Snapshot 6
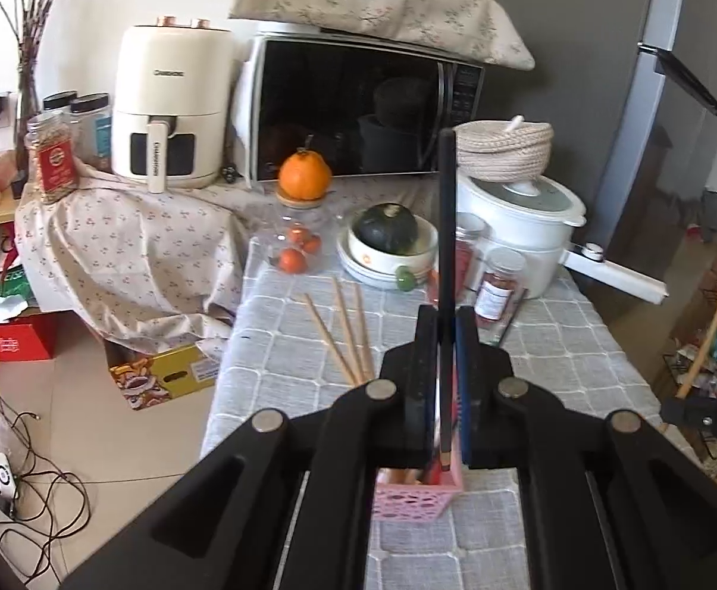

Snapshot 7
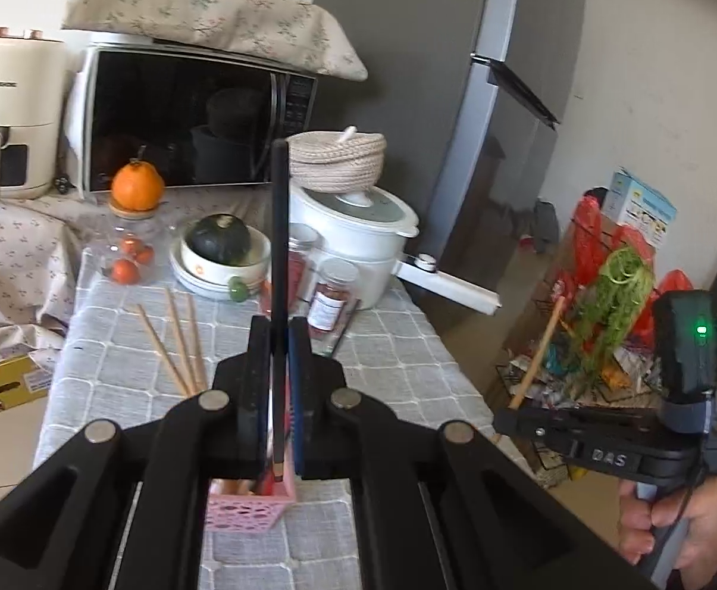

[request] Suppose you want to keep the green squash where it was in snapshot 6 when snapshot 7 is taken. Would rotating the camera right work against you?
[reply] yes
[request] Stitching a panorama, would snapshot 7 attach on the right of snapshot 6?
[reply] yes
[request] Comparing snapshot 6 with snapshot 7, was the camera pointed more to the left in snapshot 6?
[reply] yes
